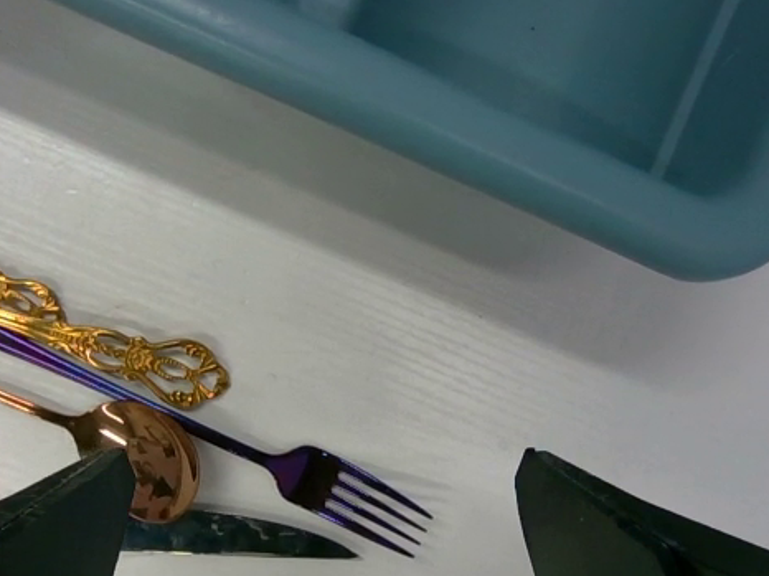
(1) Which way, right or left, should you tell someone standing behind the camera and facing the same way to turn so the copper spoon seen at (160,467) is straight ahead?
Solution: left
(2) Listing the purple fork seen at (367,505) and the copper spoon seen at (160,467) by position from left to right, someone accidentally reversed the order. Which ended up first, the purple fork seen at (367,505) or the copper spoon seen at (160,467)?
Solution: the purple fork
